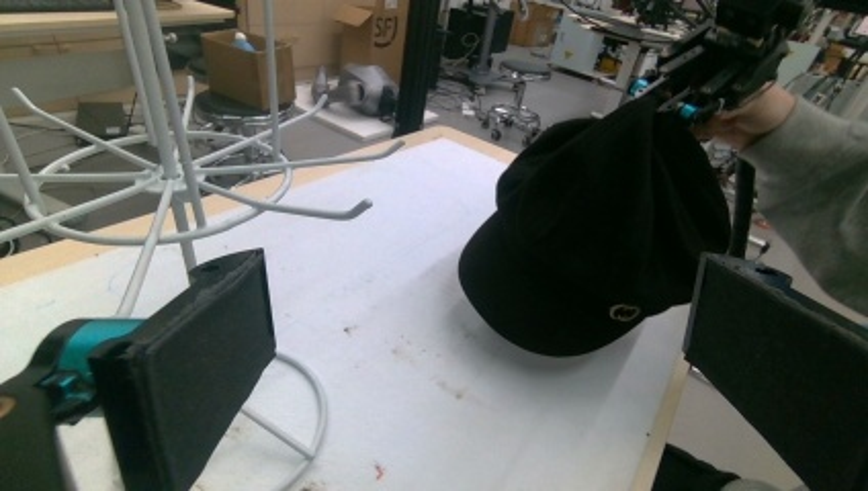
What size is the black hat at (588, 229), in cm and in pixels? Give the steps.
Physical span ≈ 22.6 cm
Opposite edges: (467, 295), (709, 166)
Span in pixels = sqrt((709 - 467)^2 + (295 - 166)^2) = 274 px
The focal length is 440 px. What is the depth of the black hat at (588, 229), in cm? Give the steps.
Depth = focal length * physical span / span in pixels = 440 * 22.6 / 274 = 36.3 cm
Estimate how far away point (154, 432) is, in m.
0.057
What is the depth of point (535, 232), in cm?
35.5
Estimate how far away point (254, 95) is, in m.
1.277
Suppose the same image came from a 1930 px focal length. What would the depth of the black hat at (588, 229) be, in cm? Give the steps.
Depth = focal length * physical span / span in pixels = 1930 * 22.6 / 274 = 159.2 cm
